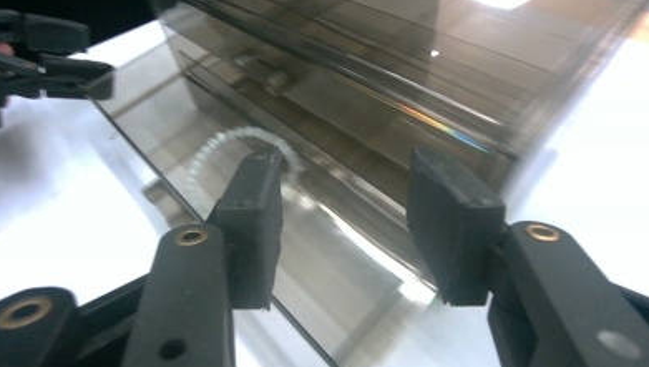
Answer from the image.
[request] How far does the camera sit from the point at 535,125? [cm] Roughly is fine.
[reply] 11 cm
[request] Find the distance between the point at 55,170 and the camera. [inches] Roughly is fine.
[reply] 10 in
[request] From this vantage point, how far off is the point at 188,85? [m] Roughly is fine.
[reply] 0.27 m
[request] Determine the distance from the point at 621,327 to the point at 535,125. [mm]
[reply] 70 mm
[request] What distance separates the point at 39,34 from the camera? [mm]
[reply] 281 mm
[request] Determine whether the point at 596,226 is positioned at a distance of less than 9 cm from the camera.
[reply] no
